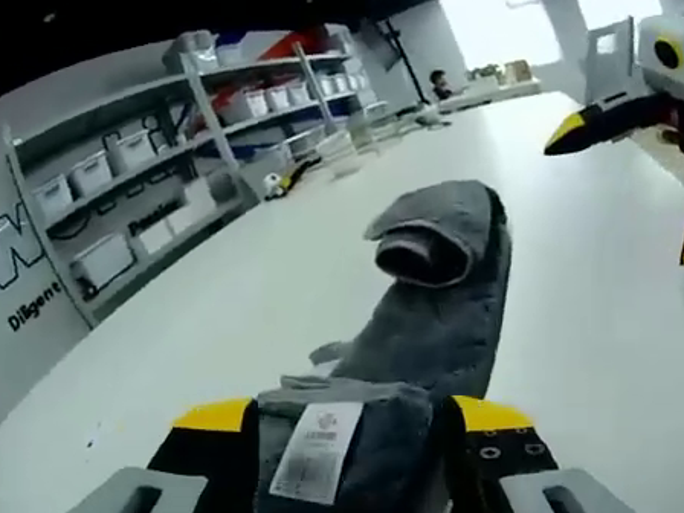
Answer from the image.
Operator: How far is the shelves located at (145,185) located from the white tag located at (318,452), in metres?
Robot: 2.866 metres
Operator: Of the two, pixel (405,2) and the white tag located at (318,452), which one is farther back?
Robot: pixel (405,2)
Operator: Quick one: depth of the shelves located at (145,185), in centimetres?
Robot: 234.8 centimetres
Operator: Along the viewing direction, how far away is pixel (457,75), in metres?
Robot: 4.748 metres
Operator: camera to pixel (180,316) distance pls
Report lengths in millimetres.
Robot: 490 millimetres
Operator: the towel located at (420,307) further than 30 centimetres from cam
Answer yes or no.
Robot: no
